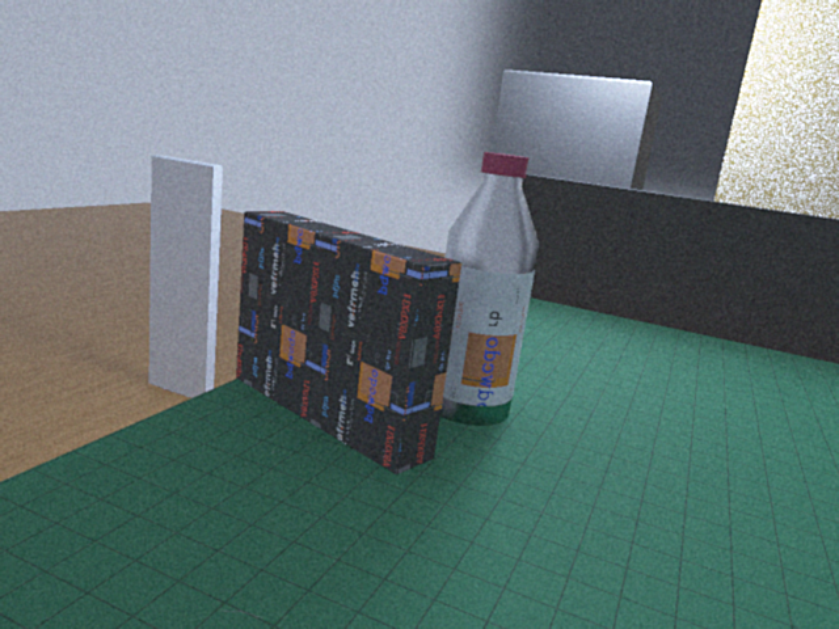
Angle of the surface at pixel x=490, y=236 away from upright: 26°
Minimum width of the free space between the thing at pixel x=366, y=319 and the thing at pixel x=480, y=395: 5.0 centimeters
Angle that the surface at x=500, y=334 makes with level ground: 90°
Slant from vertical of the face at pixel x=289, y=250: 0°
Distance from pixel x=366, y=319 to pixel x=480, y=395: 11.3 centimeters
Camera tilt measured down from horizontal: 16°
